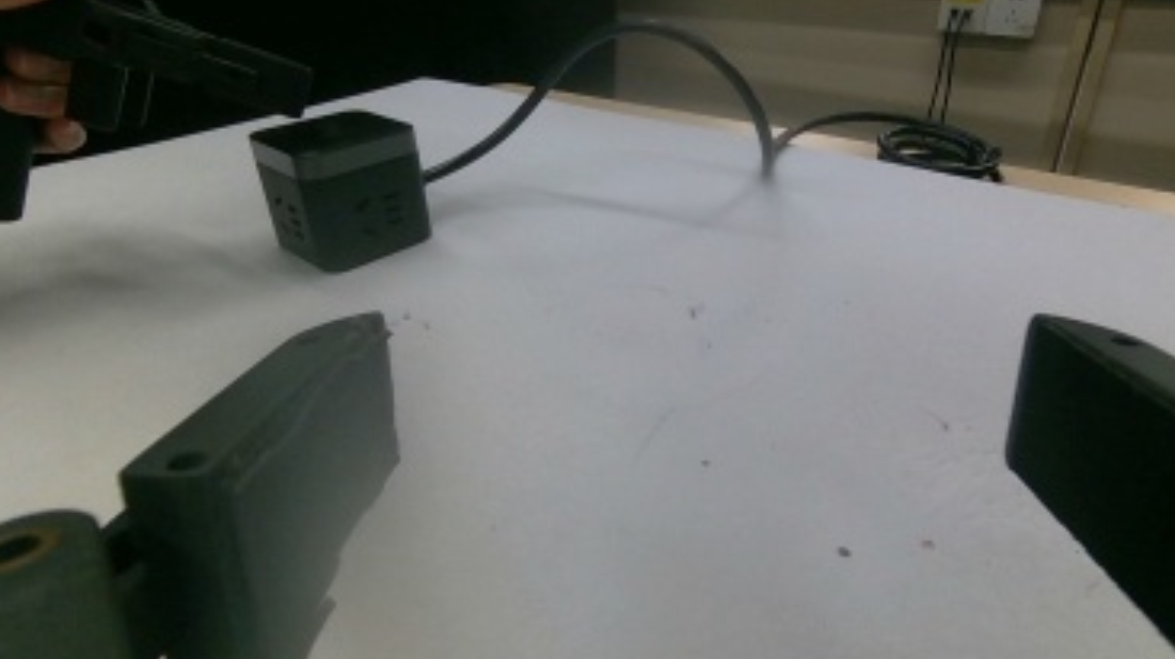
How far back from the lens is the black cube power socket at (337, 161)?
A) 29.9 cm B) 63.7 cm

A)

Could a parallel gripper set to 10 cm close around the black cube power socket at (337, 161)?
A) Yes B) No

A)

